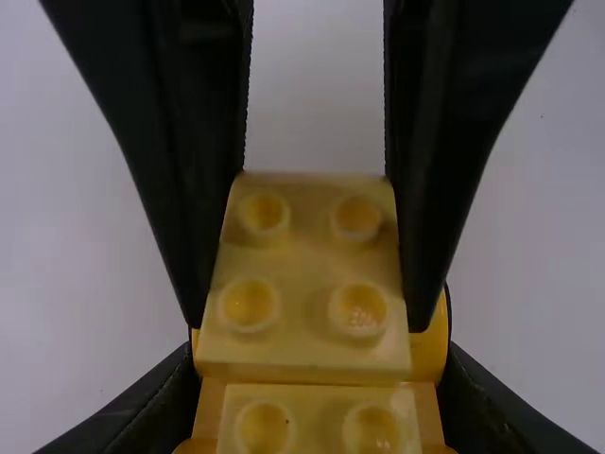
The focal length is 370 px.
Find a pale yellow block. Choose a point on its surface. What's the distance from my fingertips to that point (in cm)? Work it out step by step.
Where the fingertips would meet: at (312, 364), depth ≈ 9.5 cm
Pale yellow block: at (267, 418), depth ≈ 5.8 cm
Ahead = object depth - fingertip depth = 5.8 - 9.5 = -3.7 cm
Right of the fingertips ≈ -0.7 cm
Down from the fingertips ≈ -0.5 cm
Total distance = √(ahead² + right² + down²) = √((-3.7)² + (-0.7)² + (-0.5)²) = 3.8 cm
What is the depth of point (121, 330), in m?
0.111
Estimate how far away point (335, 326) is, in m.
0.063
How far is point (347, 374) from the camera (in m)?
0.061
